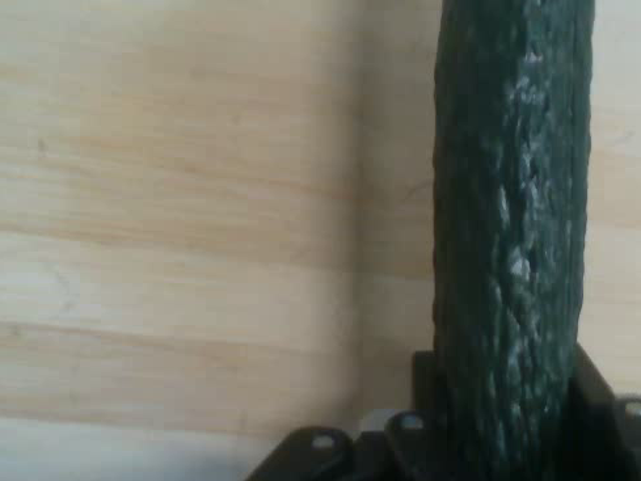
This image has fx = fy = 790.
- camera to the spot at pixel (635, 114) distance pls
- I'd say 8.5 inches.
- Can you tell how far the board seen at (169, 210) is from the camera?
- Maybe 7.7 inches.
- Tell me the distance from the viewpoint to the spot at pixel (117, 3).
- 8.2 inches or so.
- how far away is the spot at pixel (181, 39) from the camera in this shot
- Depth: 8.2 inches.
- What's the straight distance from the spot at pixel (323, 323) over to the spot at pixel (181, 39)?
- My estimate is 3.2 inches.
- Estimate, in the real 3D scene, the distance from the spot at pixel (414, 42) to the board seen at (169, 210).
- Around 3.2 inches.
